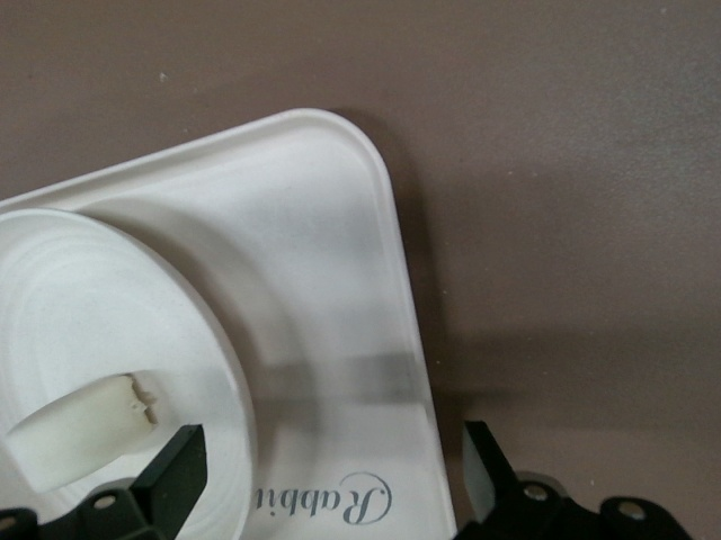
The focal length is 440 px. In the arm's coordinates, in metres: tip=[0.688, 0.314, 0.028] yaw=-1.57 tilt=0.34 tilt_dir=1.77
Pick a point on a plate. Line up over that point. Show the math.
Plate: at (96, 308)
Going straight down, the gripper lands at: (359, 396)
Offset right in the image ≈ -0.145 m
Offset up in the image ≈ 0.029 m
Image right, in the arm's axes = (cos(yaw), sin(yaw)) = (cos(-1.57), sin(-1.57)) = (0.001, -1.000)
Image up, in the arm's axes = (-sin(yaw), cos(yaw)) = (1.000, 0.001)
Move = offset right × image right + offset up × image up = -0.145 × (0.001, -1.000) + 0.029 × (1.000, 0.001) = (0.029, 0.145) m
New position = tip + move = (0.688, 0.314) + (0.029, 0.145) = (0.717, 0.459) m
Distance to move = √(0.029² + 0.145²) = 0.148 m
Lined up before the move (within 0.02 m)? 0.148 ≥ 0.02, so no
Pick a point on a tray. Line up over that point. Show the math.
Tray: at (272, 210)
Going straight down, the gripper lands at: (359, 396)
Offset right in the image ≈ -0.038 m
Offset up in the image ≈ 0.080 m
Image right, in the arm's axes = (cos(yaw), sin(yaw)) = (cos(-1.57), sin(-1.57)) = (0.001, -1.000)
Image up, in the arm's axes = (-sin(yaw), cos(yaw)) = (1.000, 0.001)
Move = offset right × image right + offset up × image up = -0.038 × (0.001, -1.000) + 0.080 × (1.000, 0.001) = (0.080, 0.038) m
New position = tip + move = (0.688, 0.314) + (0.080, 0.038) = (0.768, 0.352) m
Distance to move = √(0.080² + 0.038²) = 0.089 m
Lined up before the move (within 0.02 m)? 0.089 ≥ 0.02, so no
